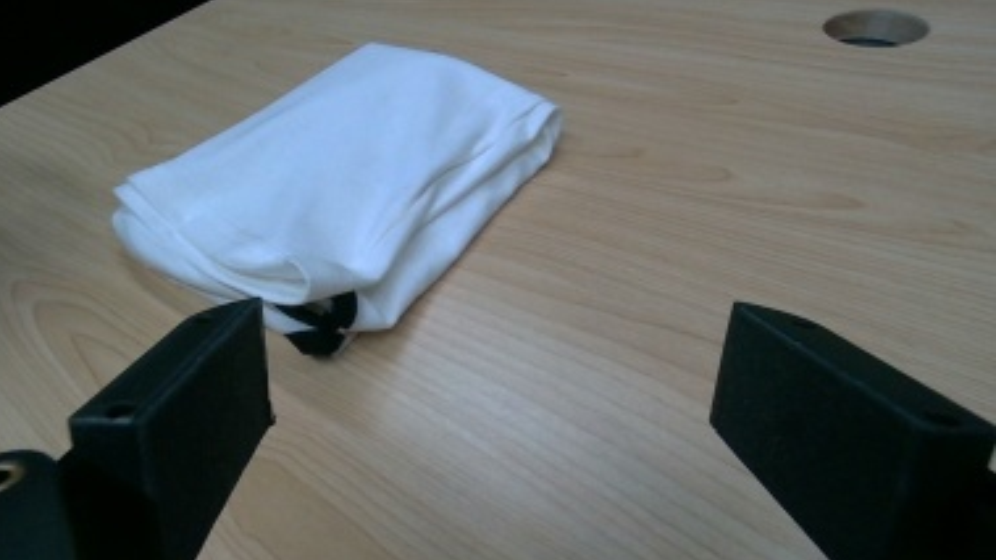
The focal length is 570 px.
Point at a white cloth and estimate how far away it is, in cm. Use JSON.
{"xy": [335, 198], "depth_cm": 25.7}
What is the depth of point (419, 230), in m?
0.24
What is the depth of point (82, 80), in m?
0.48
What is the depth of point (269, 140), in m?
0.29
